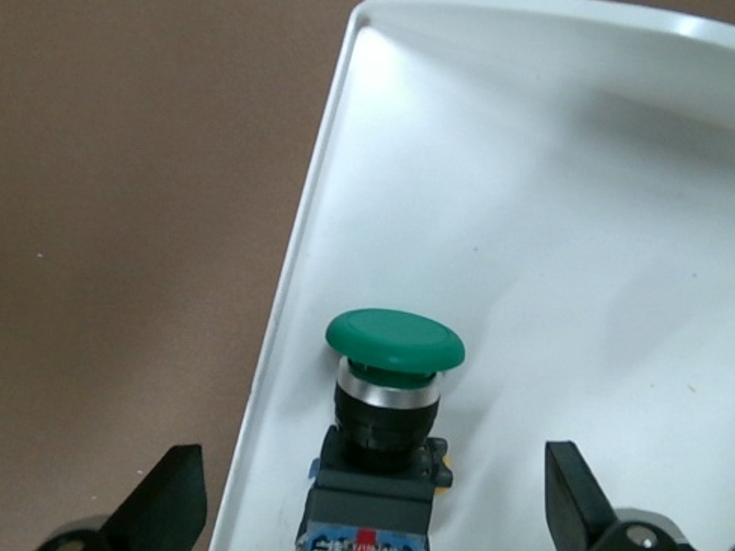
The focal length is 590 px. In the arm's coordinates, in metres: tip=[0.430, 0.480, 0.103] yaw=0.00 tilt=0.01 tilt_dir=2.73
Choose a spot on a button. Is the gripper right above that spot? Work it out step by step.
Button: pixel (387, 390)
Where the gripper would land: (374, 453)
Offset right in the image ≈ 0.005 m
Offset up in the image ≈ 0.023 m
Image right, in the arm's axes = (cos(yaw), sin(yaw)) = (cos(0.00), sin(0.00)) = (1.000, 0.000)
Image up, in the arm's axes = (-sin(yaw), cos(yaw)) = (0.000, 1.000)
Move = offset right * image right + offset up * image up = 0.005 * (1.000, 0.000) + 0.023 * (0.000, 1.000) = (0.005, 0.023) m
New position = tip + move = (0.430, 0.480) + (0.005, 0.023) = (0.435, 0.503) m
Distance to move = sqrt(0.005^2 + 0.023^2) = 0.024 m
Lined up (within 0.02 m)? 0.024 >= 0.02, so no
